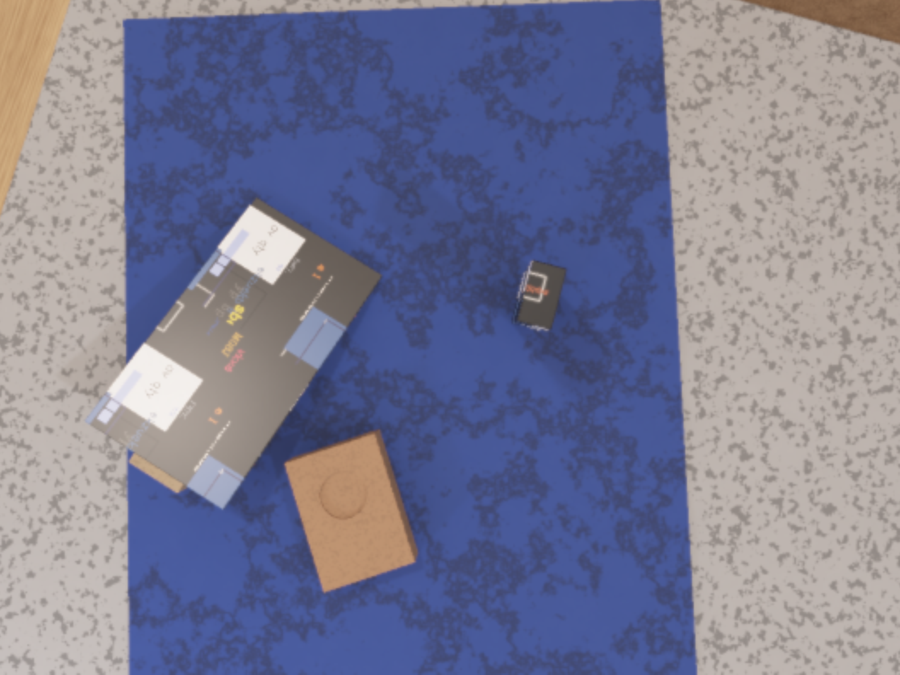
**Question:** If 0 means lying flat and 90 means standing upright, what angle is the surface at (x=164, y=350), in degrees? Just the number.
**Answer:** 16

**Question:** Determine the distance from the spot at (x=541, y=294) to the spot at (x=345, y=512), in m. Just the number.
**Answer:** 0.236

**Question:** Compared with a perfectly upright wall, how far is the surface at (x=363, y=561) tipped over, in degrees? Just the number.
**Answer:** 90

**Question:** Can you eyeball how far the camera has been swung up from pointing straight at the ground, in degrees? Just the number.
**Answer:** 3

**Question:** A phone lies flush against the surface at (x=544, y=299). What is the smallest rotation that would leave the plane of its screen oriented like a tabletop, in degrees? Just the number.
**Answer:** 0

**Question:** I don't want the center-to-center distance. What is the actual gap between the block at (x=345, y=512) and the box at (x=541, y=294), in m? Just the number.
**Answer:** 0.126

